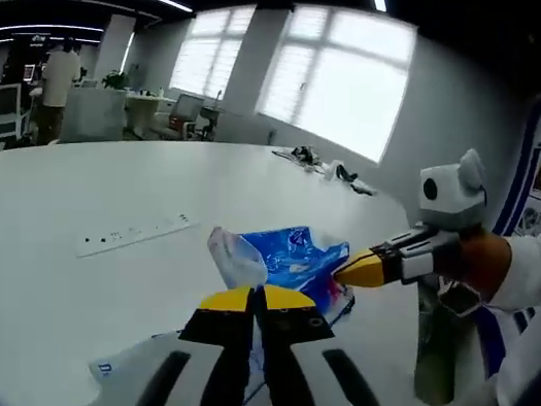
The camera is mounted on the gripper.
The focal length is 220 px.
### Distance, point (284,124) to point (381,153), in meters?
It comes to 1.22 m.

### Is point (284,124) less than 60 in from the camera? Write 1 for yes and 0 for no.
0

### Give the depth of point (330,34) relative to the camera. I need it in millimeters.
It's about 2012 mm away.

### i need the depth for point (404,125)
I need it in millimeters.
It's 1853 mm away.

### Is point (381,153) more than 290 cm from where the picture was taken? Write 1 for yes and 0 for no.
0

